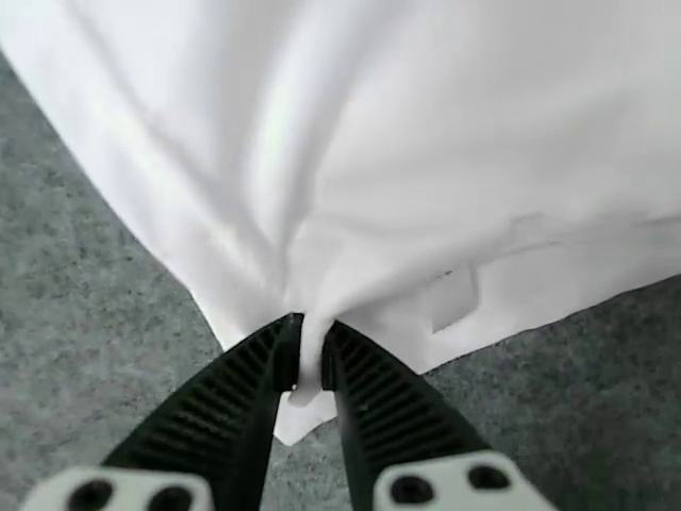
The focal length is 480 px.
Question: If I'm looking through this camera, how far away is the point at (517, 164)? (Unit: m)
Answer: 0.122 meters from the camera.

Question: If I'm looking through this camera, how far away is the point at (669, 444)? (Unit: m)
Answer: 0.147 meters from the camera.

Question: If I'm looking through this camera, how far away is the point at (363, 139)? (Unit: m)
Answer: 0.122 meters from the camera.

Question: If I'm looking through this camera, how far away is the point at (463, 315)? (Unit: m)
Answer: 0.134 meters from the camera.

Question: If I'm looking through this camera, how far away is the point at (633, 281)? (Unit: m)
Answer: 0.133 meters from the camera.

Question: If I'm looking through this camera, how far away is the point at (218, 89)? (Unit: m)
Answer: 0.122 meters from the camera.

